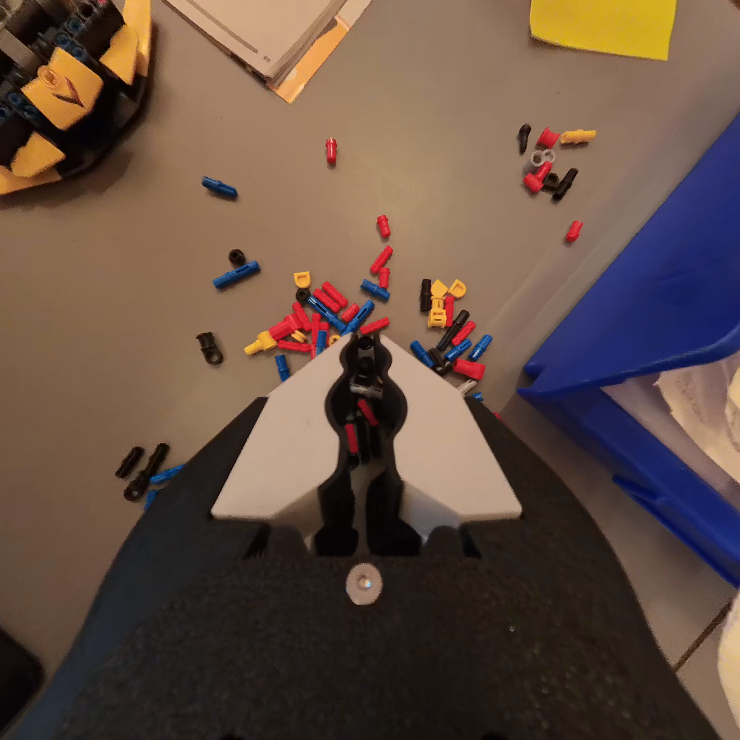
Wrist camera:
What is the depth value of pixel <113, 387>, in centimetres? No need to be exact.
16 cm

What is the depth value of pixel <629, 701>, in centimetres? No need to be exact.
4 cm

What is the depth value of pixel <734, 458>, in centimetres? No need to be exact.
12 cm

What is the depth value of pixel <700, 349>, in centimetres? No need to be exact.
7 cm

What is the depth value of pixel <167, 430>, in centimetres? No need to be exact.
16 cm

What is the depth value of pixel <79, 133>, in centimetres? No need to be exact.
15 cm

